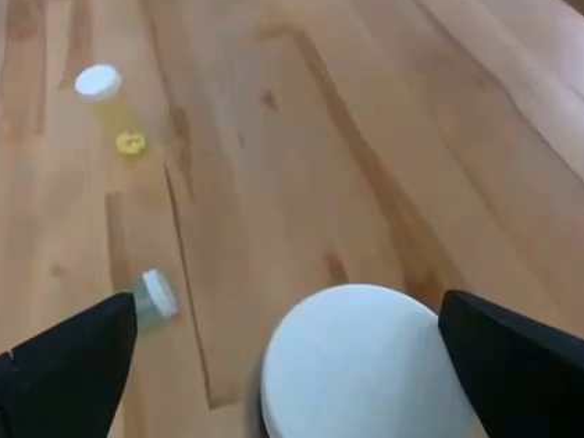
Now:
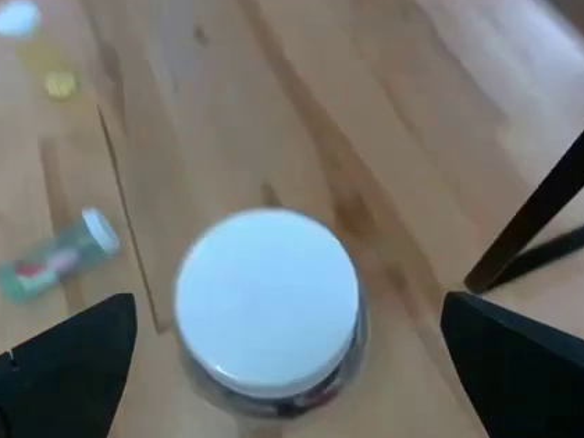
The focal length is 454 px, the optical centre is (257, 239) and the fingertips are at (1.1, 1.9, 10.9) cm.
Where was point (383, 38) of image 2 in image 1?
[456, 107]
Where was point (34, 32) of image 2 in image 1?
[113, 94]
